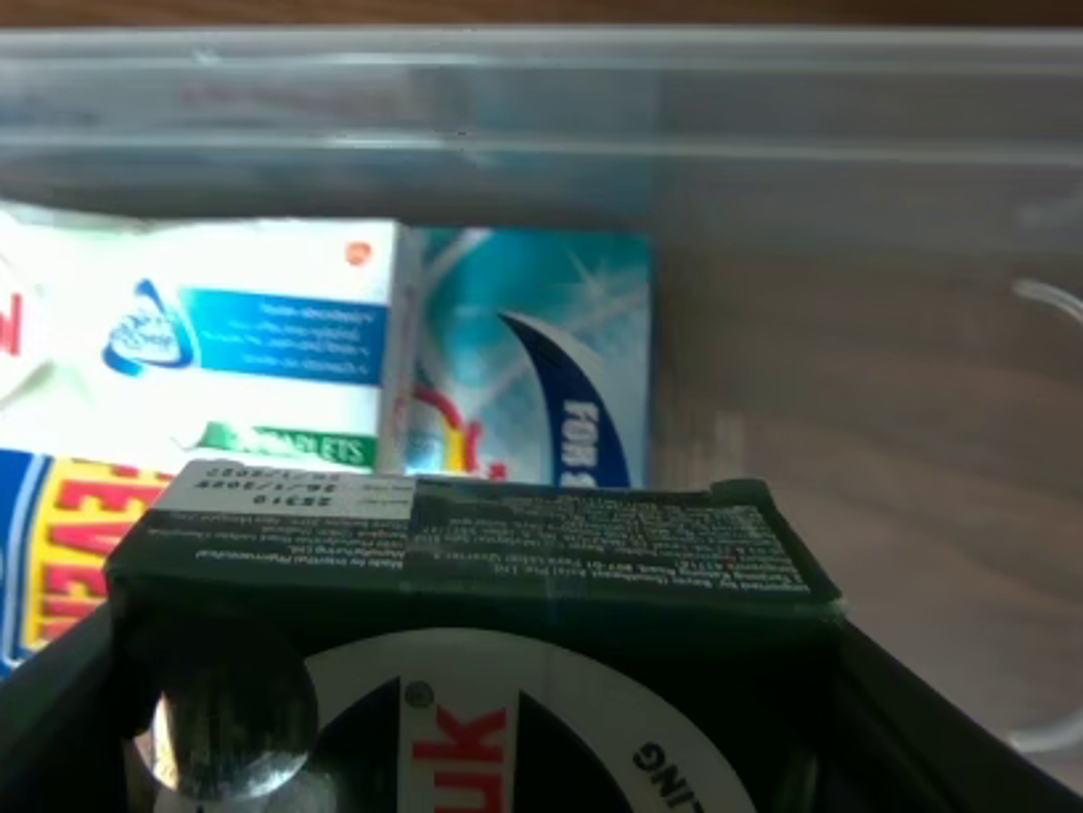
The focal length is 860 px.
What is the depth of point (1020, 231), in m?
0.19
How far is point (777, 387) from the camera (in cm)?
19.8
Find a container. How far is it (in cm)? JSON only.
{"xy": [981, 221], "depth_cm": 19.4}
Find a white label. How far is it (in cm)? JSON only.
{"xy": [221, 485], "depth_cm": 8.9}
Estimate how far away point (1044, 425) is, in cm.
18.9
